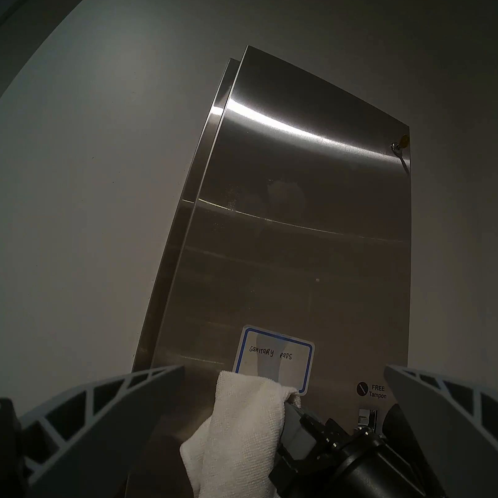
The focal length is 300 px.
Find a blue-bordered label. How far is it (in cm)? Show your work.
Pixel: (274, 356)
Edges: (237, 349), (310, 369)
Size in the image = √((310 - 237)² + (369 - 349)²) = 76 px
True size ≈ 8.3 cm
Depth = focal length · true size / size in the image = 300 · 8.3 / 76 = 32.8 cm
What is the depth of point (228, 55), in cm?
44.6
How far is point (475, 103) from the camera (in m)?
0.67
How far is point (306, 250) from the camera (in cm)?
35.9
